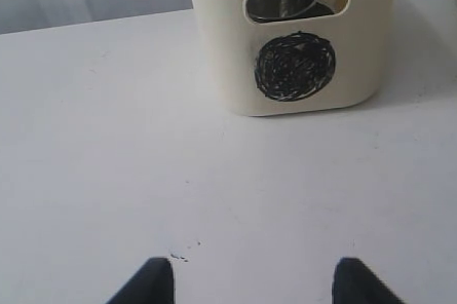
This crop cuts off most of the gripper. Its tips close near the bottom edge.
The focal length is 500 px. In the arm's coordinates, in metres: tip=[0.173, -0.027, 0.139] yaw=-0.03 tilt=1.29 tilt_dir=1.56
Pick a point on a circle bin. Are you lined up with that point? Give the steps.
Circle bin: at (295, 63)
Where the gripper would land if it went straight down: below the image
Error right in the image ≈ 0.031 m
Error up in the image ≈ 0.295 m
Image right, in the arm's axes = (cos(yaw), sin(yaw)) = (cos(-0.03), sin(-0.03)) = (1.000, -0.030)
Image up, in the arm's axes = (-sin(yaw), cos(yaw)) = (0.030, 1.000)
Move = error right × image right + error up × image up = 0.031 × (1.000, -0.030) + 0.295 × (0.030, 1.000) = (0.040, 0.294) m
New position = tip + move = (0.173, -0.027) + (0.040, 0.294) = (0.213, 0.267) m
Distance to move = √(0.040² + 0.294²) = 0.297 m
Lined up (within 0.02 m)? 0.297 ≥ 0.02, so no
